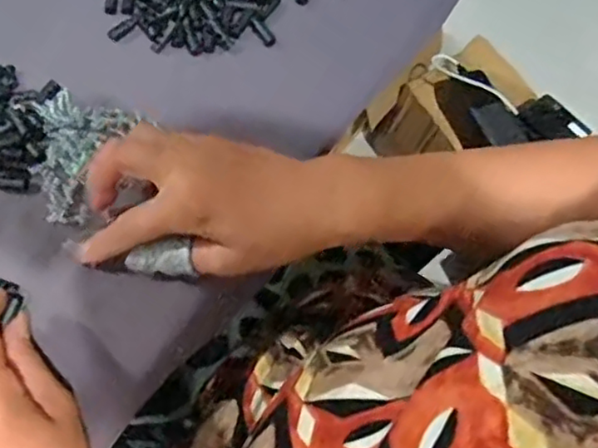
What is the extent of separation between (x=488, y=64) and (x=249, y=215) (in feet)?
2.193

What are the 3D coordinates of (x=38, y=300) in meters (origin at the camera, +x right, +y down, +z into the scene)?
(-0.157, 0.046, 0.365)

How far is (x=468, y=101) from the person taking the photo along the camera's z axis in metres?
0.852

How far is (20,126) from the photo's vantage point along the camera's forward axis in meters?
0.395

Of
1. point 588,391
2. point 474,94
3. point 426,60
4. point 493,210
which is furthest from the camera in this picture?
point 426,60

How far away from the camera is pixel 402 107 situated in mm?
926

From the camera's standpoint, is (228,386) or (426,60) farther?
(426,60)

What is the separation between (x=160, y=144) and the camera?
352 mm

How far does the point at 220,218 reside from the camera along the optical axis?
331 mm

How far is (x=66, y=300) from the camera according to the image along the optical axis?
14.41 inches

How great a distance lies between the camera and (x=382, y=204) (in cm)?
35.0

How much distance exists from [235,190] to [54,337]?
0.143m

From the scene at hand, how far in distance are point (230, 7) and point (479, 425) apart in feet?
1.144

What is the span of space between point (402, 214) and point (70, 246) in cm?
20.2

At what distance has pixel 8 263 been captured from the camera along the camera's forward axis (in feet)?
1.220

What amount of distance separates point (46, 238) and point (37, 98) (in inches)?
4.11

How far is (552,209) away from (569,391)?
15.4cm

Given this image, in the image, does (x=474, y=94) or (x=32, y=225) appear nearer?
(x=32, y=225)

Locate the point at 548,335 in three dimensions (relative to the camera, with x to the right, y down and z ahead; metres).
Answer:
(0.092, 0.041, 0.241)

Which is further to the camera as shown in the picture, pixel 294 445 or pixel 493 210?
pixel 493 210

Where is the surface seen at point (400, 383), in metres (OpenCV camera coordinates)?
(0.047, 0.074, 0.299)

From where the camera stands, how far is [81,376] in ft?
1.162

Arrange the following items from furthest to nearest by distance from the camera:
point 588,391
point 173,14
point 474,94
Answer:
point 474,94, point 173,14, point 588,391
